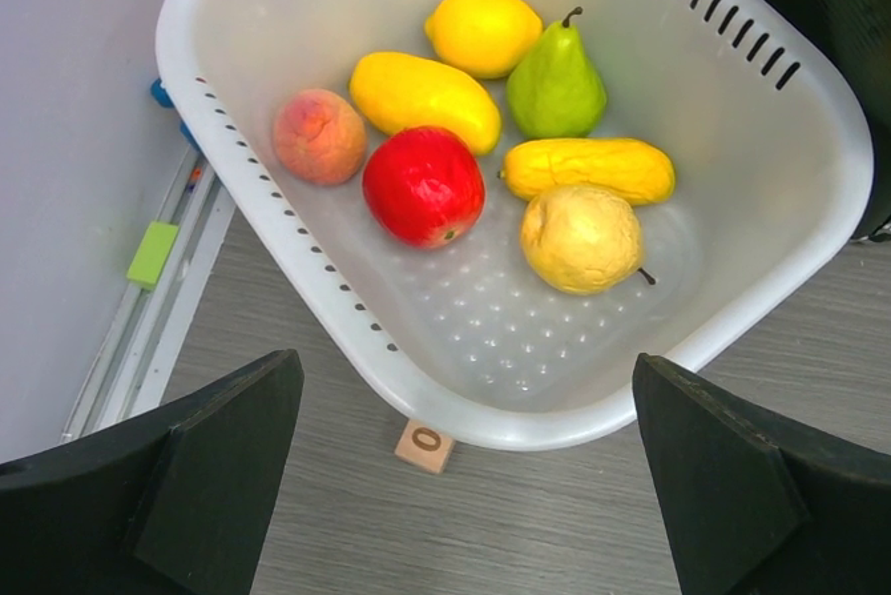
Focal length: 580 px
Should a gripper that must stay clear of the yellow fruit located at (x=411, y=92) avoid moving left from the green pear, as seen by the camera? yes
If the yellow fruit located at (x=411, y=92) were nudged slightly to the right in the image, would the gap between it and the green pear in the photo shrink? yes
